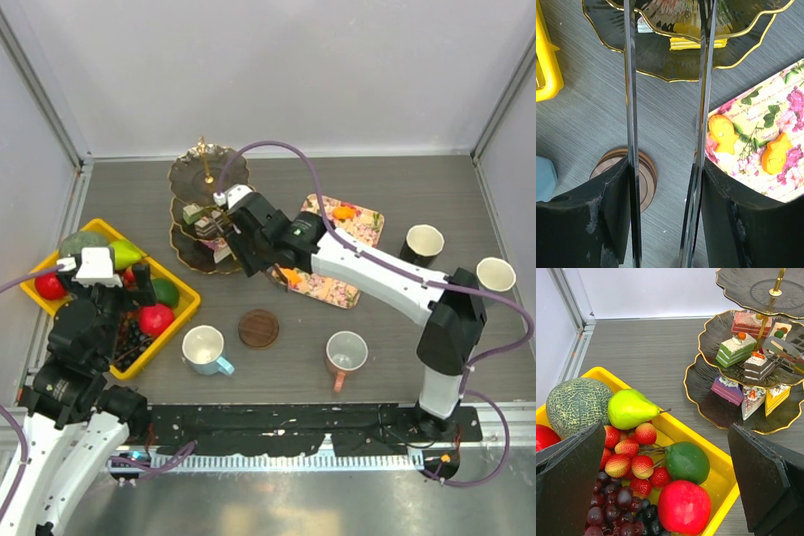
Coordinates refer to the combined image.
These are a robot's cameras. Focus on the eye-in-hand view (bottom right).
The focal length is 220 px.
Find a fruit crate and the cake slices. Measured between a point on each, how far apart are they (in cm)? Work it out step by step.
Fruit crate: at (728, 491), depth: about 34.5 cm
Cake slices: at (735, 349), depth: about 33.8 cm
Difference across the image: about 22.3 cm
Depth difference = 34.5 - 33.8 = 0.7 cm
Straight-line distance = sqrt(difference across the image^2 + depth difference^2) = sqrt(22.3^2 + 0.7^2) = 22.3 cm
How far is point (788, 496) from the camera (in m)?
0.08
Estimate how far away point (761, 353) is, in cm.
33.5
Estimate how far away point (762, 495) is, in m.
0.10
